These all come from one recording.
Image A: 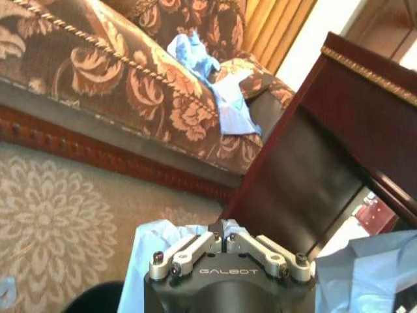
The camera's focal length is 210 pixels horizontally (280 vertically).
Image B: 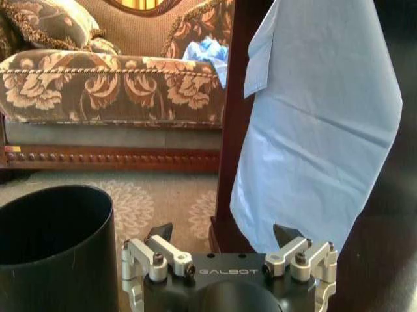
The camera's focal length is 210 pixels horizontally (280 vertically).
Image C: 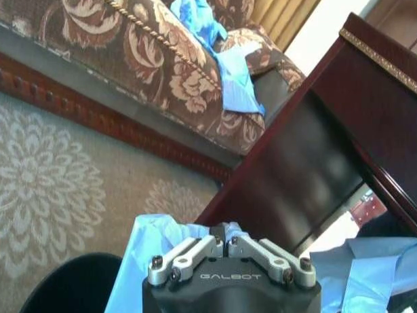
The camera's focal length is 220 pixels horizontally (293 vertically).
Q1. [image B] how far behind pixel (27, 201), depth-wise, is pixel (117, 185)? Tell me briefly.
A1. That's about 23.7 inches.

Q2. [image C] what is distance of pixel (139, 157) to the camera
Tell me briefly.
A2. Roughly 40.8 inches.

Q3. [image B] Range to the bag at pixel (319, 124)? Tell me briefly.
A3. Around 12.0 inches.

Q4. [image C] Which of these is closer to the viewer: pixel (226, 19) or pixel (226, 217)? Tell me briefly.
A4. Closer: pixel (226, 217)

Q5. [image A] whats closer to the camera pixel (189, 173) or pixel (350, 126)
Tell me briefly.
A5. Pixel (350, 126) is nearer.

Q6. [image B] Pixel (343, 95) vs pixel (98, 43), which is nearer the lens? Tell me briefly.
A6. Pixel (343, 95) is closest.

